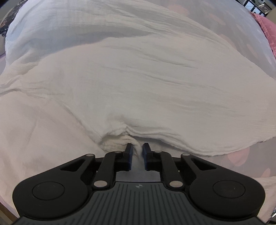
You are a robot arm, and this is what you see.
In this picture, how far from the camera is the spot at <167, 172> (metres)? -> Roughly 0.072 m.
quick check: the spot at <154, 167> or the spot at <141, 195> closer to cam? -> The spot at <141, 195> is the nearer one.
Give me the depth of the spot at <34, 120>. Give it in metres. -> It's roughly 0.169 m from the lens.
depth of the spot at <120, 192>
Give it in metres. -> It's roughly 0.054 m from the lens.
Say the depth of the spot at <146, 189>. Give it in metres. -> 0.057 m.
